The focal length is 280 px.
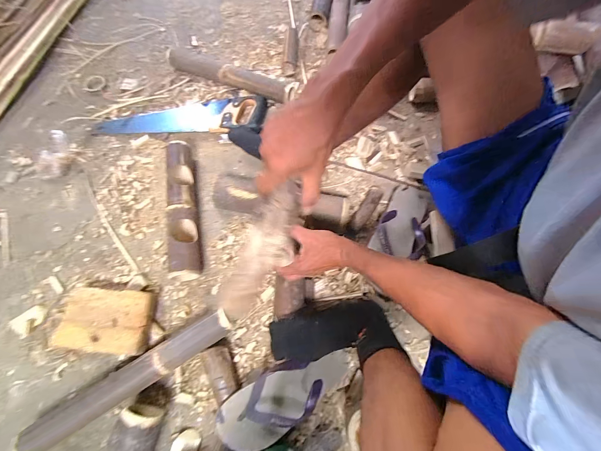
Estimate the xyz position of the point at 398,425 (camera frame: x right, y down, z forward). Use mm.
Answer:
(99, 201, 278)

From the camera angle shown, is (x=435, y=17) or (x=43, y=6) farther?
(x=43, y=6)

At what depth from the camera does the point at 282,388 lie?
0.51m

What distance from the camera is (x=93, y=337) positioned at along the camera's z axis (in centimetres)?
50.2

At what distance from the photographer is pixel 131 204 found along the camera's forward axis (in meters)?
0.65

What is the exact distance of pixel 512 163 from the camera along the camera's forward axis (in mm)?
375

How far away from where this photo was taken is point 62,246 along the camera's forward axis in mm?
604

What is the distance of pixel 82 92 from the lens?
75.7 centimetres

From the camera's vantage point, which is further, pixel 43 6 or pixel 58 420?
pixel 43 6

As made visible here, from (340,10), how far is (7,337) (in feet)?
3.78

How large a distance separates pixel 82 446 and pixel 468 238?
738 mm

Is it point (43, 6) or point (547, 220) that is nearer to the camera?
point (547, 220)

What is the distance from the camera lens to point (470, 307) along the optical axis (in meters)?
0.29

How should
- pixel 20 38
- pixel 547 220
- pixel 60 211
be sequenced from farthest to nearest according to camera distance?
pixel 20 38, pixel 60 211, pixel 547 220

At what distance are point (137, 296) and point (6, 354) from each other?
259 millimetres

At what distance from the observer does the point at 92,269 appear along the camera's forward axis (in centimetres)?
59.0

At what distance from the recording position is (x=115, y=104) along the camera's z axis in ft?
2.44

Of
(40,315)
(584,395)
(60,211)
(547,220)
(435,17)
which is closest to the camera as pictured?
(584,395)

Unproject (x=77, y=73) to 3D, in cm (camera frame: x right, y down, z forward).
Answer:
(-63.0, -43.1, 78.0)

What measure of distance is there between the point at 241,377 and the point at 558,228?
1.739 ft

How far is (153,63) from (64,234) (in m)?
0.55

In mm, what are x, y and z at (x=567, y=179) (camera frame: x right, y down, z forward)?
(221, -38, 228)

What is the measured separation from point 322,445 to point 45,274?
2.130 feet
